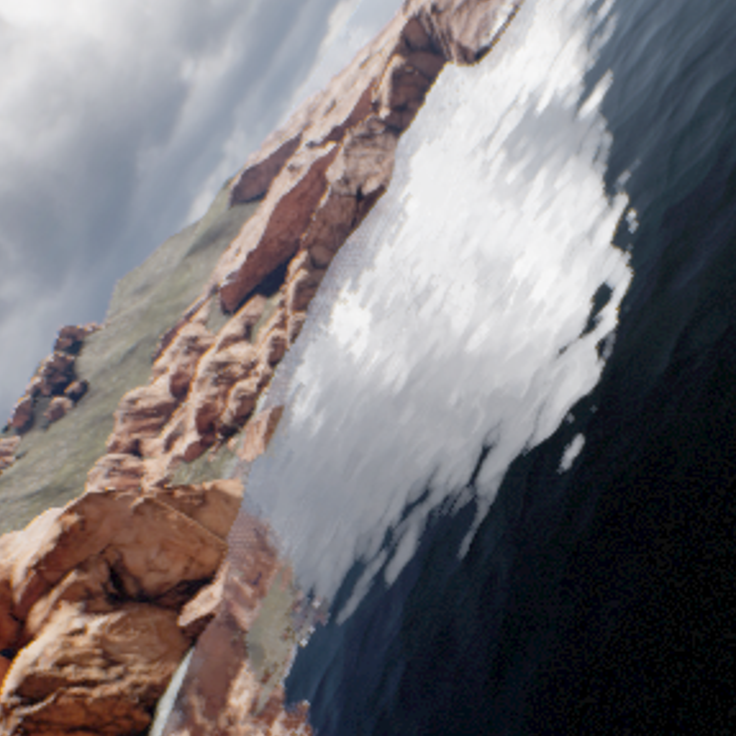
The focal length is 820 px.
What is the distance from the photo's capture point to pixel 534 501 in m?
53.7

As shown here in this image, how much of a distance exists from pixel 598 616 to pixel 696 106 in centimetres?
4398

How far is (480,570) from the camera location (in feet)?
180

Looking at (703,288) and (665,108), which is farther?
(665,108)

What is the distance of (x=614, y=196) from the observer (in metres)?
69.7

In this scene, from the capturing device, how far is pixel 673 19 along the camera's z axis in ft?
263

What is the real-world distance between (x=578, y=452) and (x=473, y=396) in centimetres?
2054

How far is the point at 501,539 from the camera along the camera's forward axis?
54.6 m

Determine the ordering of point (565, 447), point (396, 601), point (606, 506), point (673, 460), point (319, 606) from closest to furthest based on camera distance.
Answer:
point (673, 460), point (606, 506), point (565, 447), point (396, 601), point (319, 606)

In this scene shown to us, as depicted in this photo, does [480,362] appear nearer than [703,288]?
No

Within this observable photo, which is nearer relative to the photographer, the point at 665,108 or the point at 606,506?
the point at 606,506

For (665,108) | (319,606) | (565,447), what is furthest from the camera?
(319,606)

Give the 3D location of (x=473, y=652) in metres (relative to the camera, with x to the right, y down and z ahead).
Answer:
(6.78, 18.22, 50.04)

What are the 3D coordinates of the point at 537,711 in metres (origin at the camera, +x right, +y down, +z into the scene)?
(9.17, 18.65, 41.43)

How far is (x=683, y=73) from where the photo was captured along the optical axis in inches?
2805

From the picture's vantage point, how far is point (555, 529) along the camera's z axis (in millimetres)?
49686

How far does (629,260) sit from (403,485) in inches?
1117

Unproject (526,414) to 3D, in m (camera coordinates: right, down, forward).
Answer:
(12.39, 3.64, 61.67)

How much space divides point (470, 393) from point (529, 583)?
26.5 m

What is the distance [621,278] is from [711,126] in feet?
43.7

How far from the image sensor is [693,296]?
50803mm

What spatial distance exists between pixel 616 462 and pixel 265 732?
42705 mm

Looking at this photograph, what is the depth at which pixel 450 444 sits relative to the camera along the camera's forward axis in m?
70.8
